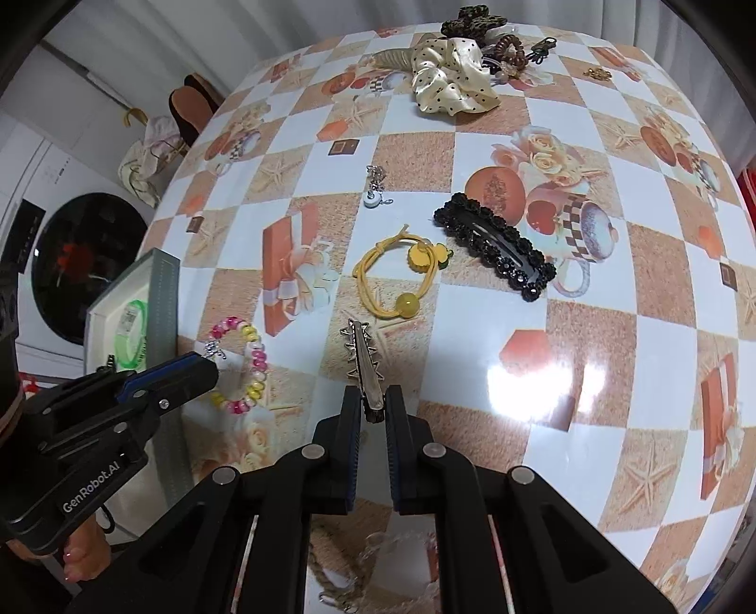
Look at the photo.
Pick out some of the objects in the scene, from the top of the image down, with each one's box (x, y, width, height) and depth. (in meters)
- silver charm: [362, 165, 32, 43], 0.190 m
- black beaded hair clip: [434, 193, 123, 109], 0.152 m
- braided cord bracelet: [352, 224, 86, 95], 0.162 m
- gray storage box: [84, 248, 109, 260], 0.215 m
- green wristband: [114, 300, 33, 69], 0.254 m
- colorful beaded bracelet: [207, 316, 61, 98], 0.193 m

